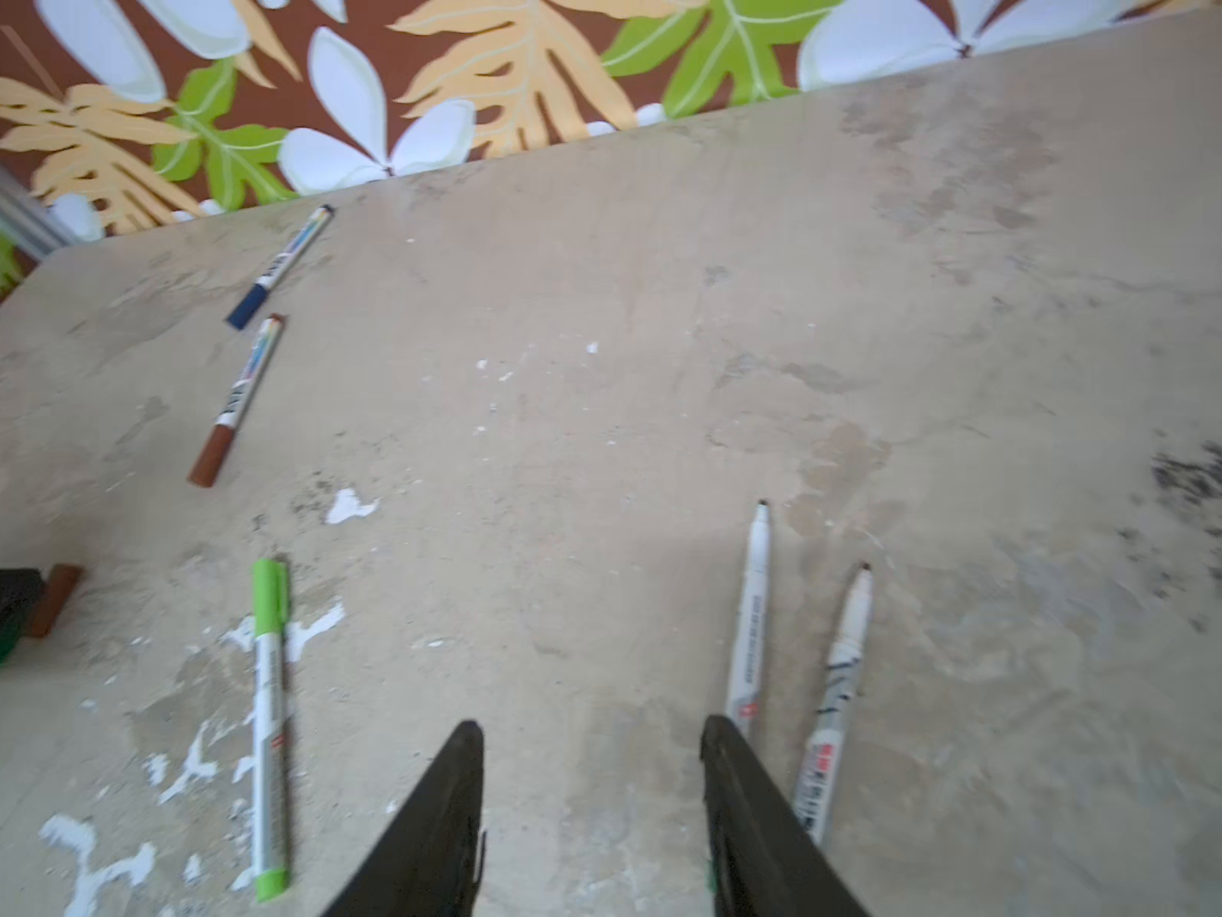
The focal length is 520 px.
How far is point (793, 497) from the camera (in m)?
0.227
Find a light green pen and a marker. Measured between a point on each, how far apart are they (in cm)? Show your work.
Light green pen: pixel (269, 575), depth ≈ 26.7 cm
Marker: pixel (310, 231), depth ≈ 45.5 cm
Gap across the image ≈ 25.5 cm
Depth gap = 45.5 - 26.7 = 18.8 cm
Straight-line distance = √(gap across the image² + depth gap²) = √(25.5² + 18.8²) = 31.7 cm
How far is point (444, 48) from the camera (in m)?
0.429
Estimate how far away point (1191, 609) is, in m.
0.172
